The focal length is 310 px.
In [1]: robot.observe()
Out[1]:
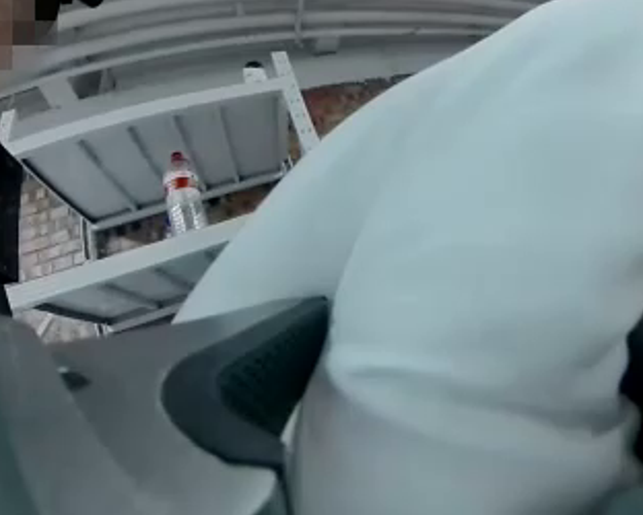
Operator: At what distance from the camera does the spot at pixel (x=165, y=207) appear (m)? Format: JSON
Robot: {"value_m": 1.46}
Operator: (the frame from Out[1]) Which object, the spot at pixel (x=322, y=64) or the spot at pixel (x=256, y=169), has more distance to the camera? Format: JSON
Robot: {"value": "spot at pixel (x=322, y=64)"}
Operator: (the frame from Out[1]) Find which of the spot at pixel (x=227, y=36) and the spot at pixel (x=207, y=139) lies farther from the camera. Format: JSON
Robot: {"value": "spot at pixel (x=227, y=36)"}
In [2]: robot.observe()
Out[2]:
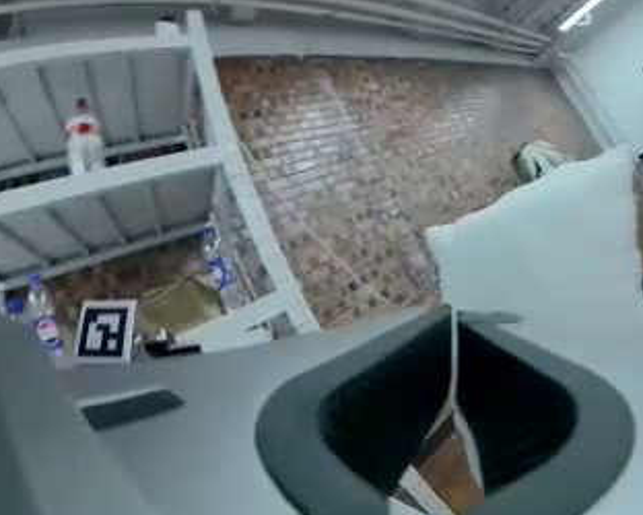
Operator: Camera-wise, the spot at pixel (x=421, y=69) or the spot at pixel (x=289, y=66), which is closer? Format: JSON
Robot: {"value": "spot at pixel (x=289, y=66)"}
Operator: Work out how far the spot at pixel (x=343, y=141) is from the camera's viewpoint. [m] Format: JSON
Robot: {"value_m": 1.86}
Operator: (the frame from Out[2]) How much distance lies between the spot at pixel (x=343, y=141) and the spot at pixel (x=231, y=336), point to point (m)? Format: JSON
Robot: {"value_m": 1.41}
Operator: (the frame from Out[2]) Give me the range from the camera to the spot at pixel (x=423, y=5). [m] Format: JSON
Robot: {"value_m": 2.03}
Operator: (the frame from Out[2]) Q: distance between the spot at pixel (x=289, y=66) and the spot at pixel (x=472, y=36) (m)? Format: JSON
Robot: {"value_m": 2.28}
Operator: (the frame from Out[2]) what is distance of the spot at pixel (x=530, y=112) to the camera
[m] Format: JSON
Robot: {"value_m": 2.92}
